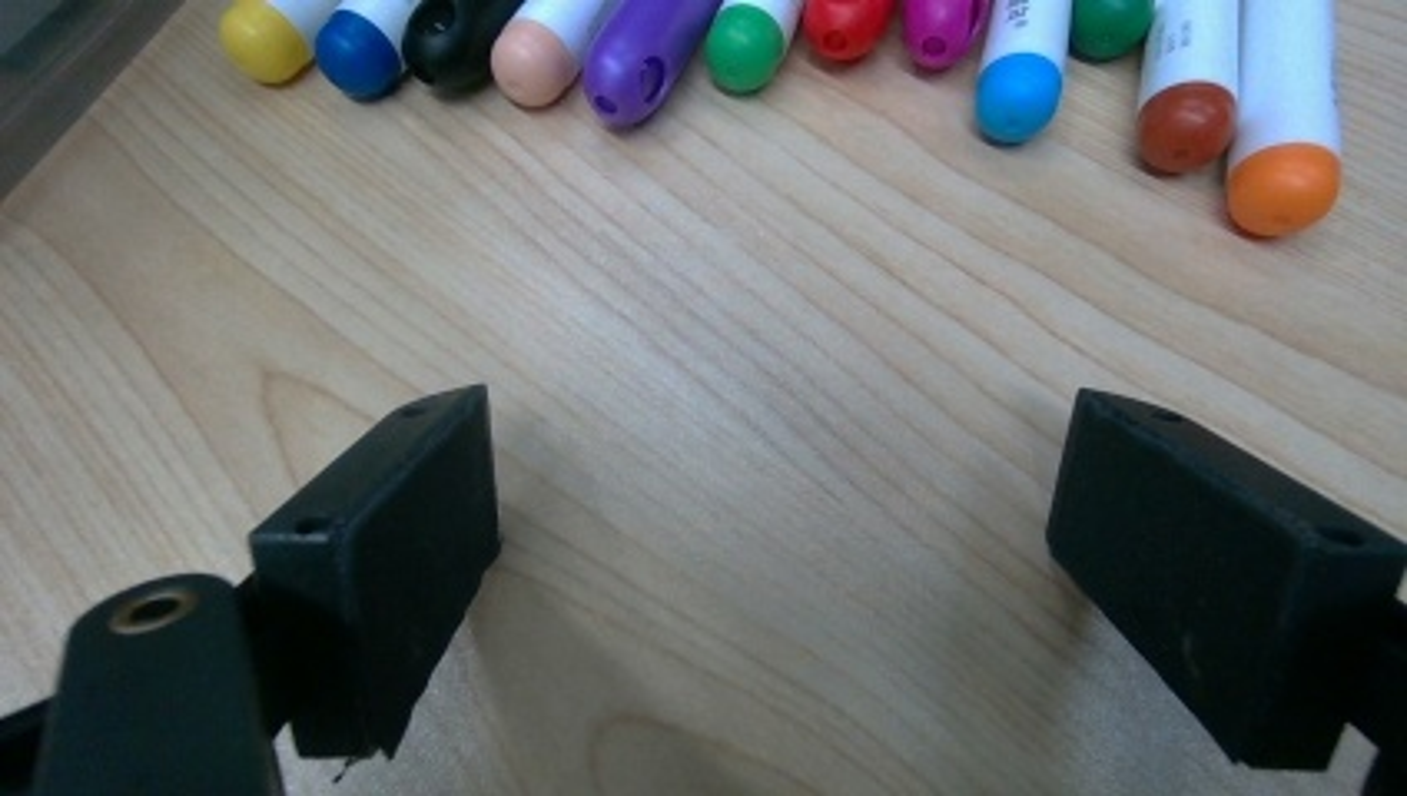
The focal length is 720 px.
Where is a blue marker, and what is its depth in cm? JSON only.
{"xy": [1017, 64], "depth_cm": 12.7}
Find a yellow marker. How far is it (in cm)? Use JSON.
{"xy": [280, 34], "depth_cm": 13.8}
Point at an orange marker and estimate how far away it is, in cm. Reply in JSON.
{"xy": [1282, 174], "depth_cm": 11.7}
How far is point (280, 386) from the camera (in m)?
0.114
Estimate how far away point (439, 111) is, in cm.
14.3
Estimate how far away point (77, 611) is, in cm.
9.8
